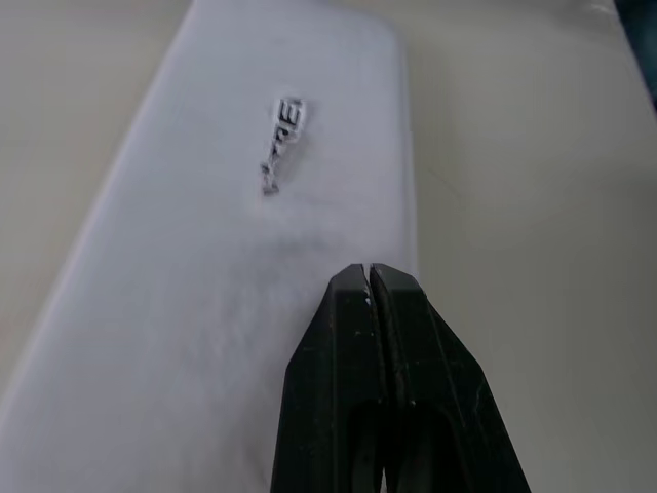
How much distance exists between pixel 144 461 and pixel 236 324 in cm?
3.1

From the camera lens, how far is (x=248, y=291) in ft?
0.316

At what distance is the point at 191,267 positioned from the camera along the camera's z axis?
97 mm

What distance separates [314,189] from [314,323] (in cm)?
5.2

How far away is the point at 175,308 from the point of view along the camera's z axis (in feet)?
0.298

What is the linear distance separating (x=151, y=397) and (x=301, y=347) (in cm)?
3.5

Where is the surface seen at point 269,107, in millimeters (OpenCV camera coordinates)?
(-19, -44, 128)

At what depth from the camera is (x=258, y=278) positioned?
0.098 metres

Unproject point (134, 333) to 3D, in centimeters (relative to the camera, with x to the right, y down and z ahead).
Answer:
(-4.2, 1.9, 8.7)

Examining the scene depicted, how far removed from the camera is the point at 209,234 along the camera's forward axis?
102 millimetres

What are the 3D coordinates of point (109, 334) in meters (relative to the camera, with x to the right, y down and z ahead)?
(-0.047, 0.019, 0.086)

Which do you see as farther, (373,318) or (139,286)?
(139,286)

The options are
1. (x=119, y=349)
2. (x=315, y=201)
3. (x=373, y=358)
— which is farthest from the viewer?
(x=315, y=201)

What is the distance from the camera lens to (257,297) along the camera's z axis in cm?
9.6

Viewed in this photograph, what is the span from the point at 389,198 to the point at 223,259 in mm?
57

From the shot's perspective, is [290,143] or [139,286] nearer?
[139,286]

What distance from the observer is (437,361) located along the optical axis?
0.064m

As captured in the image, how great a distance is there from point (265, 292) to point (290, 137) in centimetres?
5.1

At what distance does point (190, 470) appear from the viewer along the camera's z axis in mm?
75

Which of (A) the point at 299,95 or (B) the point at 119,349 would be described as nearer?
(B) the point at 119,349

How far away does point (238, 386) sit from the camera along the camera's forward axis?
85 millimetres

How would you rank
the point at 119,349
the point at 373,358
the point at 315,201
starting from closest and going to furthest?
the point at 373,358, the point at 119,349, the point at 315,201
